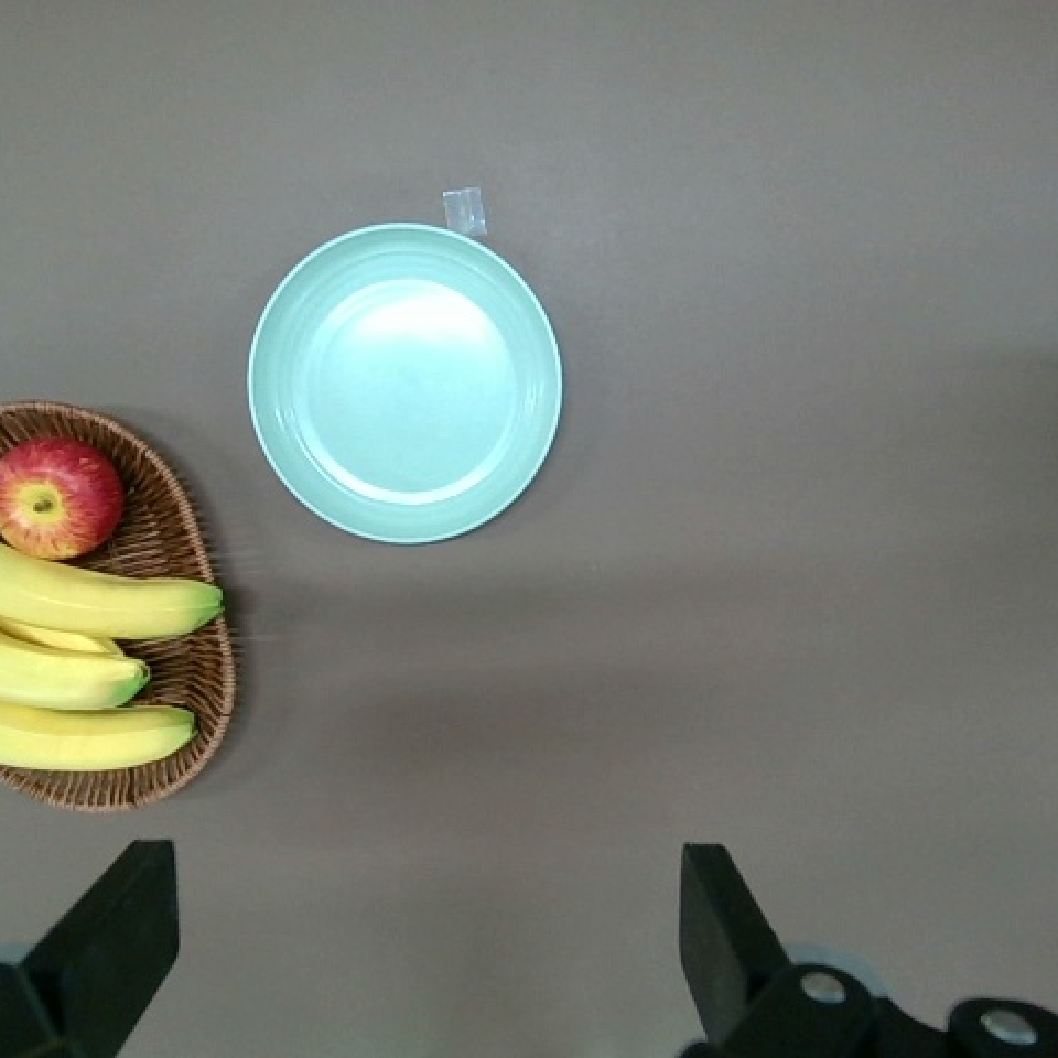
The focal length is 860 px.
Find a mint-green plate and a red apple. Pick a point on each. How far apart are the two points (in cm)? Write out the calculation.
Mint-green plate: pixel (402, 364), depth ≈ 54.8 cm
Red apple: pixel (54, 490), depth ≈ 50.8 cm
Difference across the image ≈ 22.0 cm
Depth difference = 54.8 - 50.8 = 4.0 cm
Total distance = √(difference across the image² + depth difference²) = √(22.0² + 4.0²) = 22.4 cm
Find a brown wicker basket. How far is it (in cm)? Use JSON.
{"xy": [157, 541], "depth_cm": 56.5}
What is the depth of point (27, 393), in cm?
56.4
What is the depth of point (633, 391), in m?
0.56
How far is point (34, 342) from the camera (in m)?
0.56
